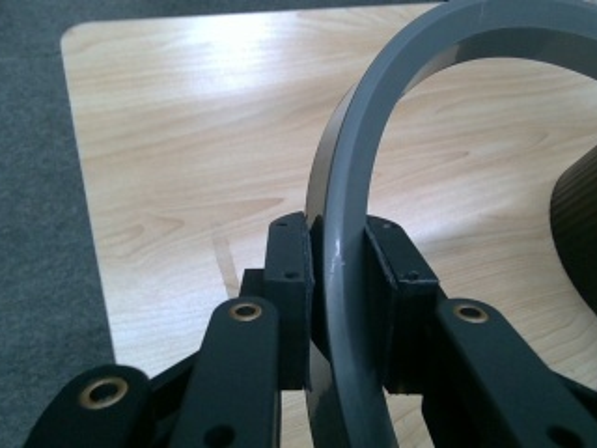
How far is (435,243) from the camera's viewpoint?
305 mm

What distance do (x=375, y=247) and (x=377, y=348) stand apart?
0.020 metres

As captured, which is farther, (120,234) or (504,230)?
(504,230)

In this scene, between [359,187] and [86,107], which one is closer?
[359,187]

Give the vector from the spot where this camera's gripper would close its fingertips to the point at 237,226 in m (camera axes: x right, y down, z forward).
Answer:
(-0.051, -0.004, 0.165)

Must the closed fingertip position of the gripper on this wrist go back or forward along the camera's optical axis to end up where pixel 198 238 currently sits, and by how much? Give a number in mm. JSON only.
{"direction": "forward", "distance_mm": 155}

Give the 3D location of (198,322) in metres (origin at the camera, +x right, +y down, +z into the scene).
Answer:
(-0.060, 0.059, 0.245)

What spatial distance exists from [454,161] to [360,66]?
0.402 feet

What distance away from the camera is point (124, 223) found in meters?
0.261

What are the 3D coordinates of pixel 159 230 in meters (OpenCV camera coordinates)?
(-0.091, 0.004, 0.264)

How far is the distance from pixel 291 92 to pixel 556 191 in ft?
0.797

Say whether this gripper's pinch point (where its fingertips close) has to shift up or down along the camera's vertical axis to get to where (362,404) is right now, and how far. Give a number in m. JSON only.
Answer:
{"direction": "down", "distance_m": 0.029}

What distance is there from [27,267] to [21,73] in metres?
0.554

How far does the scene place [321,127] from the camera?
0.331 metres

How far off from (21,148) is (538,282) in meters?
1.100

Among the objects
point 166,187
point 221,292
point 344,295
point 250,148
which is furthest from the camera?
point 250,148

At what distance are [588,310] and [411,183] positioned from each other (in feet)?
0.538

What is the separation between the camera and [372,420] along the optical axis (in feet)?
0.256

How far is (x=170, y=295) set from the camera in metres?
0.248

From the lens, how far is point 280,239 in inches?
3.56

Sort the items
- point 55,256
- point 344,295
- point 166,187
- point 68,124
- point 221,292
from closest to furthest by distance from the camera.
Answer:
point 344,295, point 221,292, point 166,187, point 55,256, point 68,124

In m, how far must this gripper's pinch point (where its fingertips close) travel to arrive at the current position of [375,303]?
0.033

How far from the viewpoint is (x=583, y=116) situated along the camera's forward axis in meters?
0.410

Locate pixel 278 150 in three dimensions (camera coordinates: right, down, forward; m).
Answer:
(-0.015, -0.057, 0.312)

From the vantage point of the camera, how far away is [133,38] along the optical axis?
331 millimetres

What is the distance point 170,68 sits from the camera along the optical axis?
32.5cm

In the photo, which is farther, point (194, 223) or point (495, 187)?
point (495, 187)
